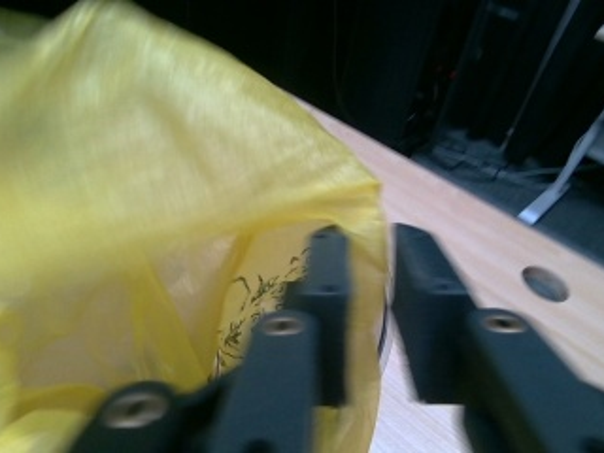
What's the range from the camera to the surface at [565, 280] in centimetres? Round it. 42 centimeters
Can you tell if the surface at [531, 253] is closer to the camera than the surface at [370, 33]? yes
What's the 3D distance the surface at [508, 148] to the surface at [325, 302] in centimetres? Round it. 228 centimeters
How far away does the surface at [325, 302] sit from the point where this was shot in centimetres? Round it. 7 centimeters
